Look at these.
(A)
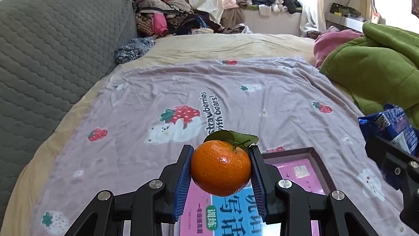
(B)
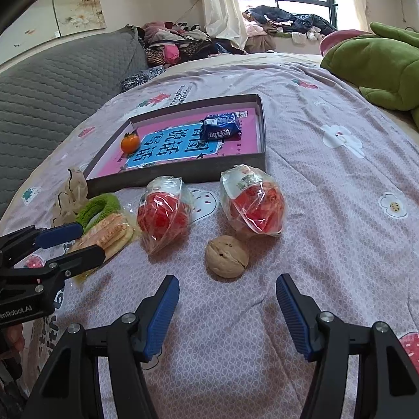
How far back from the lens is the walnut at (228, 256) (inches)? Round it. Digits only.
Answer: 6
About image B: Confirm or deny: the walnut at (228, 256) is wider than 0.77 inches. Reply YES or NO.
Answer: YES
